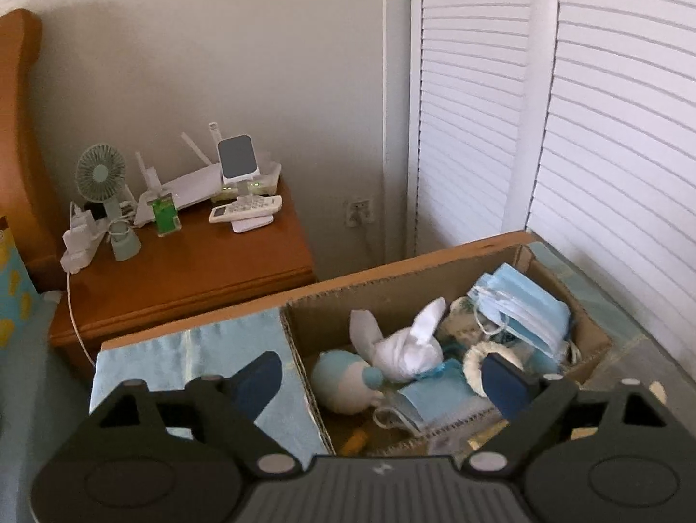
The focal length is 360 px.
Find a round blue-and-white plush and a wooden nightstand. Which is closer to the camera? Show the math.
Round blue-and-white plush: at (342, 383), depth ≈ 23.8 cm
Wooden nightstand: at (192, 262), depth ≈ 52.3 cm
Depths: 23.8 < 52.3
Closer: round blue-and-white plush
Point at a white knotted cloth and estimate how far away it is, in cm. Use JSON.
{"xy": [410, 344], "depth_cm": 26.3}
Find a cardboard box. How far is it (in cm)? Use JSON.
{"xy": [308, 329], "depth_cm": 28.6}
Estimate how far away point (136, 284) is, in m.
0.480
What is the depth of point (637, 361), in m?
0.284
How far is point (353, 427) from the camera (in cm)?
24.5
